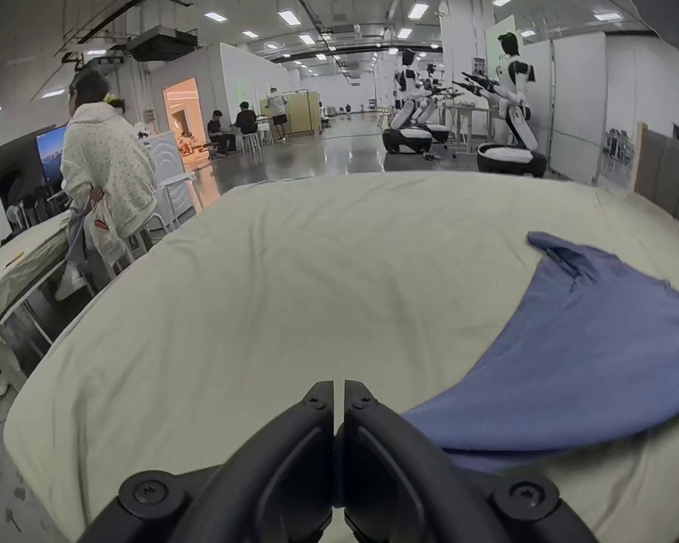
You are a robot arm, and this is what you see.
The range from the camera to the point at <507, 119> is 2051 mm.
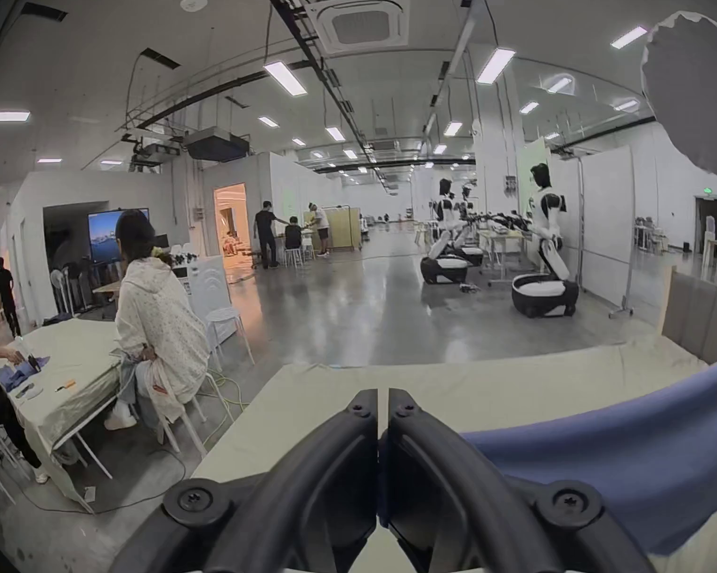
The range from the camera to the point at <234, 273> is 6355 mm.
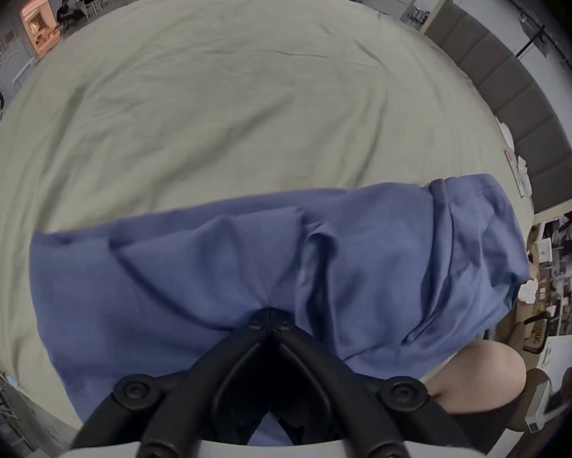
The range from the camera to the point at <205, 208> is 142 mm.
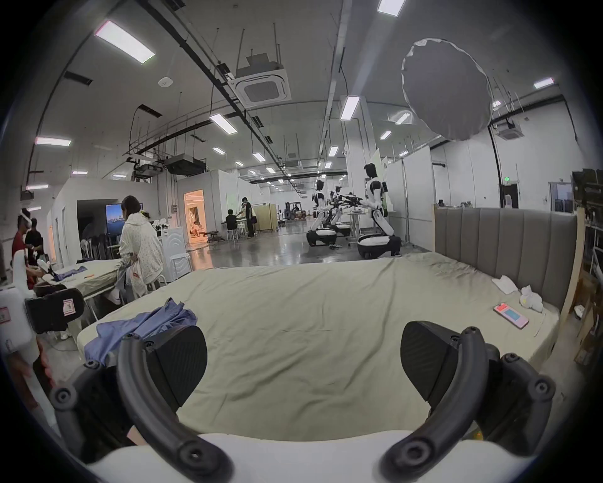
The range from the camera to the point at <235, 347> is 438 mm.
